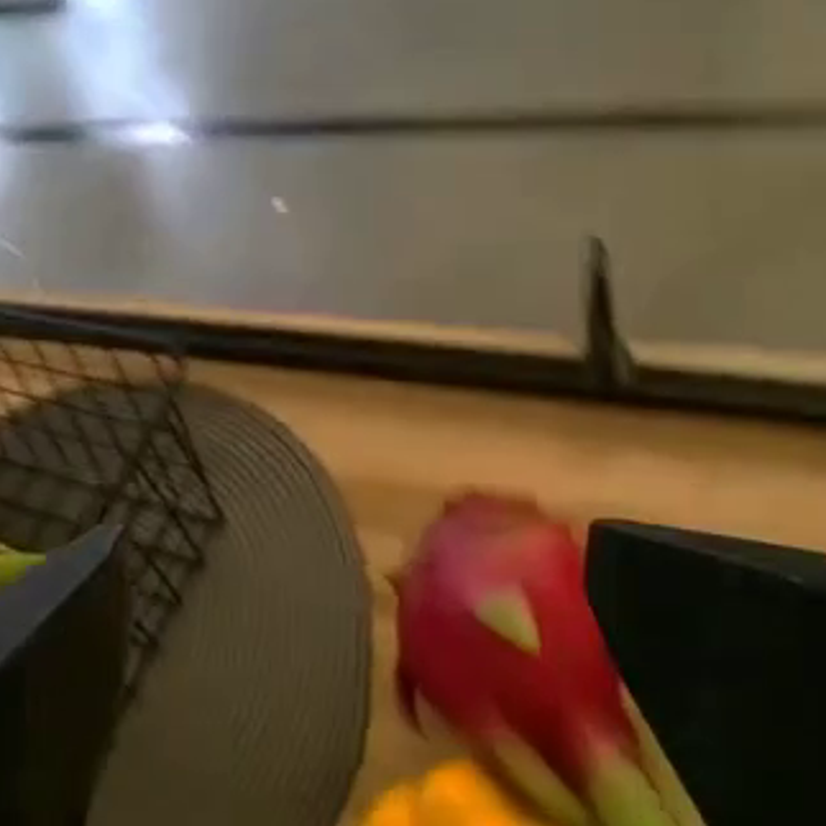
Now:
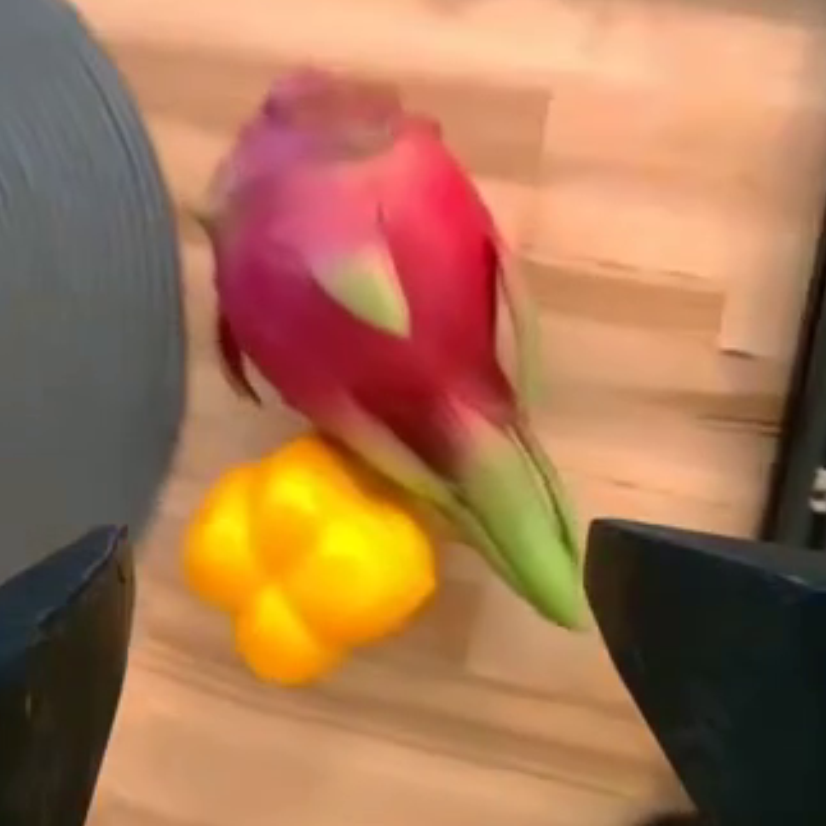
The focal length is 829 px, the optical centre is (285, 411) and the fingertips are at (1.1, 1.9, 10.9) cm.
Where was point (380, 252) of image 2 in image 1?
[519, 592]
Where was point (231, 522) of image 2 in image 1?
[398, 817]
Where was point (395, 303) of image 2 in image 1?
[528, 627]
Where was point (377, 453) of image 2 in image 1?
[519, 765]
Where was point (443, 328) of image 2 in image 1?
[569, 658]
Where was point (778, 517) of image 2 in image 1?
out of view
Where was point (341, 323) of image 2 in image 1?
[489, 643]
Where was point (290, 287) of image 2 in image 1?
[452, 620]
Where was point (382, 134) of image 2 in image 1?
[523, 521]
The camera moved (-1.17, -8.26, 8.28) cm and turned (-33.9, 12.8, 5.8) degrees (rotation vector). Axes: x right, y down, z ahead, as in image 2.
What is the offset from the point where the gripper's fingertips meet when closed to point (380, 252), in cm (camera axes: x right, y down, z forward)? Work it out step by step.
Same point in image 1: (519, 592)
Lens distortion: small
With the camera's turn undone = (519, 592) rotated by (33.9, -12.8, -5.8) degrees = (322, 68)
Parallax in y = 68 - 252 = -184 px
Pixels from centre = 68 - 411 = -343 px
Depth = (focal length * move down - pixels from centre * move ahead) / parallax = (829 * (-8.26) - (-343) * 8.28) / (-184) = (-6847.54 - (-2840.04)) / (-184) = -4007.5 / (-184) = 21.8 cm
Right of the camera = (x - centre x) * depth / focal length = (380 - 285) * 21.8 / 829 = 2.5 cm
Down from the camera = (y - centre y) * depth / focal length = (252 - 411) * 21.8 / 829 = -4.2 cm
From the fingertips = (right, down, depth) - fingertips = (2.5, -4.2, 21.8) - (1.1, 1.9, 10.9) = (1.4, -6.1, 10.9) cm
Between the fingers? no
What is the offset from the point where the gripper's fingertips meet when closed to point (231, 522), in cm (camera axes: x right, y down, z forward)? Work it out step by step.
Same point in image 1: (398, 817)
Lens distortion: small
With the camera's turn undone = (398, 817) rotated by (33.9, -12.8, -5.8) degrees = (218, 293)
Parallax in y = 293 - 522 = -229 px
Pixels from centre = 293 - 411 = -118 px
Depth = (focal length * move down - pixels from centre * move ahead) / parallax = (829 * (-8.26) - (-118) * 8.28) / (-229) = (-6847.54 - (-977.04)) / (-229) = -5870.5 / (-229) = 25.6 cm
Right of the camera = (x - centre x) * depth / focal length = (231 - 285) * 25.6 / 829 = -1.7 cm
Down from the camera = (y - centre y) * depth / focal length = (522 - 411) * 25.6 / 829 = 3.4 cm
From the fingertips = (right, down, depth) - fingertips = (-1.7, 3.4, 25.6) - (1.1, 1.9, 10.9) = (-2.8, 1.5, 14.7) cm
Between the fingers? no
